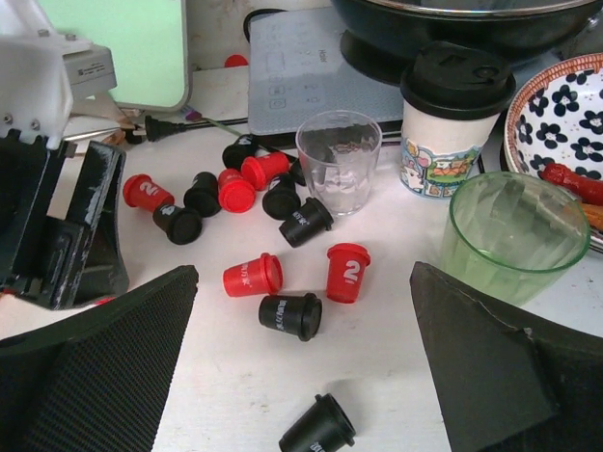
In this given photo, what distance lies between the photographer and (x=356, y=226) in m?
0.36

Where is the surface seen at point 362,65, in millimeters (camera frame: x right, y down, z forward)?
(69, -182, 428)

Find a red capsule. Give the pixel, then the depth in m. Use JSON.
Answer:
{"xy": [252, 276], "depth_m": 0.301}

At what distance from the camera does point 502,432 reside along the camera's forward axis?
0.266 feet

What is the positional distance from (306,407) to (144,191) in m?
0.25

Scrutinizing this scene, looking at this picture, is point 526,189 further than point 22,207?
Yes

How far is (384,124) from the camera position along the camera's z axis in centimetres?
38.9

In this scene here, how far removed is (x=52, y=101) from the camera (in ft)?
0.64

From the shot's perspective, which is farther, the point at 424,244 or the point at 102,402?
the point at 424,244

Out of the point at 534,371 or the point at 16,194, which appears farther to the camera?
the point at 16,194

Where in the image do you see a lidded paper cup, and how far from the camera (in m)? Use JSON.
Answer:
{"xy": [455, 103], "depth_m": 0.284}

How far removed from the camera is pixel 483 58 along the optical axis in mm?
298

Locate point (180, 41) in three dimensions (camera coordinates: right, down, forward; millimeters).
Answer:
(-124, -190, 390)

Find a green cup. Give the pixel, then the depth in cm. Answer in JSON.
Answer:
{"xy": [513, 227], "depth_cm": 28.8}

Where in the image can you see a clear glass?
(340, 159)

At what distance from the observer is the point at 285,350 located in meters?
0.29

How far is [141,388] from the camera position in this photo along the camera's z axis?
10.3 centimetres

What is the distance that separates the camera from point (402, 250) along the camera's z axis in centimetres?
33.8

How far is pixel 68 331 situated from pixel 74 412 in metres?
0.02

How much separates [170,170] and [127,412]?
369 millimetres

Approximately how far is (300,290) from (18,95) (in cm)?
22.8
